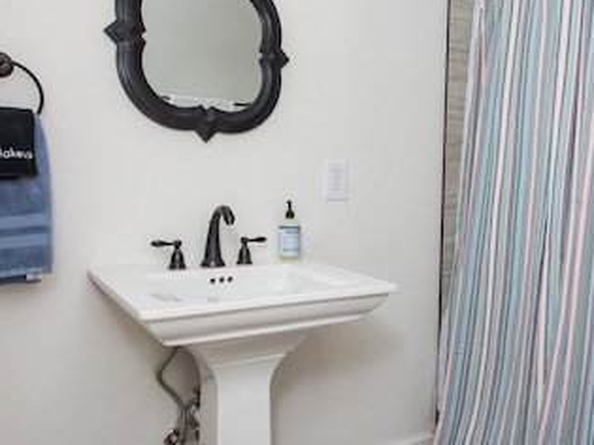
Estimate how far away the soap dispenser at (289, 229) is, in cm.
188.6
